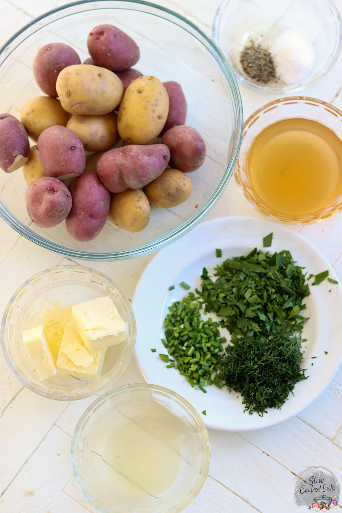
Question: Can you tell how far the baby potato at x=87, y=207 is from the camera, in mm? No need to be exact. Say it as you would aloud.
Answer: Four hundred forty-one millimetres

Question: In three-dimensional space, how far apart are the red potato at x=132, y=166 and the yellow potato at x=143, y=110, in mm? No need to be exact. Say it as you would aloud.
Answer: Forty-three millimetres

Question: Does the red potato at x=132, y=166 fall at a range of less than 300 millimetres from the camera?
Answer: No

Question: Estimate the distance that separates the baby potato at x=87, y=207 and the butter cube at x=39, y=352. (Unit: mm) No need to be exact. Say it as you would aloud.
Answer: One hundred twenty-three millimetres

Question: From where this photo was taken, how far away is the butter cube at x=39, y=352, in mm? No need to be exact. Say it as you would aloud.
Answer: Four hundred sixty-seven millimetres

